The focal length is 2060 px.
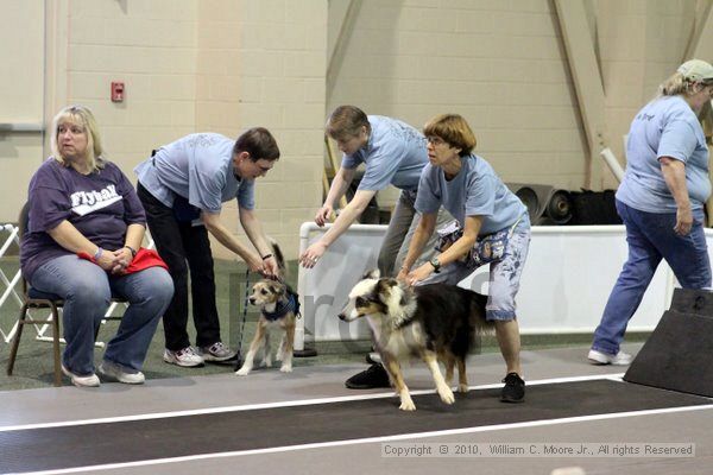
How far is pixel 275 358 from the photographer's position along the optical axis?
1048cm

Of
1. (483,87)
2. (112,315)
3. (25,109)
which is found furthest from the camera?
(483,87)

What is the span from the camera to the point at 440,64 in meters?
17.9

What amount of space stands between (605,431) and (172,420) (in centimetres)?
173

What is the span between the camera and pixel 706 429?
837 centimetres

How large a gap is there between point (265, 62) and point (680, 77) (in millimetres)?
6108

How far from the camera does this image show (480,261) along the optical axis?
9.14 meters

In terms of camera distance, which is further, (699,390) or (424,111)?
(424,111)

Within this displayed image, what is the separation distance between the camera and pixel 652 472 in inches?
287

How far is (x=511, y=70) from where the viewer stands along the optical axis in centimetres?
1865

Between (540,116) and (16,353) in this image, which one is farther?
(540,116)

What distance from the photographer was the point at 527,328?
37.8 feet

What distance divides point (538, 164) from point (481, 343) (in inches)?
310

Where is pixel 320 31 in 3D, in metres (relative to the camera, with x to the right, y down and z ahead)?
(-0.28, -1.59, 15.88)

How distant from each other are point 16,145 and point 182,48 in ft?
4.90

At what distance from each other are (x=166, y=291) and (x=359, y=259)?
1944 millimetres

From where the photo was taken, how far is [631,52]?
18925mm

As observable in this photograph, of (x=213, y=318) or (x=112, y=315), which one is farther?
(x=112, y=315)

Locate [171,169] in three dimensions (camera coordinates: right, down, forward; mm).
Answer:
(-882, -326, 9833)

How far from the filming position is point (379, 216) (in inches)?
660

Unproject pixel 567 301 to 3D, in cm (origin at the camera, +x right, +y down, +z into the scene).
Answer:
(119, 36, 1163)

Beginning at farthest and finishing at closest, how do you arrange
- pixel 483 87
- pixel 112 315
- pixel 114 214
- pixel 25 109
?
pixel 483 87 → pixel 25 109 → pixel 112 315 → pixel 114 214

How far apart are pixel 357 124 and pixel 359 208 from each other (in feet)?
1.35
